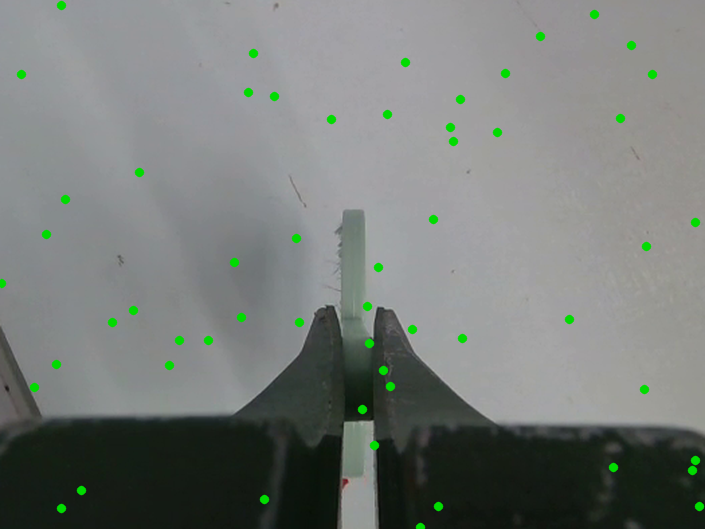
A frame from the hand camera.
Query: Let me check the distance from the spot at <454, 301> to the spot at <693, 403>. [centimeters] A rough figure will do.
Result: 18
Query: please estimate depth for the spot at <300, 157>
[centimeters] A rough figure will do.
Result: 37
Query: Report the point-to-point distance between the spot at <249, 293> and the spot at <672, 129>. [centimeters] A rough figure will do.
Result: 32
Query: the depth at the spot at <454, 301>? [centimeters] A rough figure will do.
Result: 37
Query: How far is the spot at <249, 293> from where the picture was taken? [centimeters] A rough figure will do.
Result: 38
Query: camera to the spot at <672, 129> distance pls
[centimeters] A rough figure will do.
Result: 36
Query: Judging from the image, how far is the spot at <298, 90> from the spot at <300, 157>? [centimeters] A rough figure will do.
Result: 5
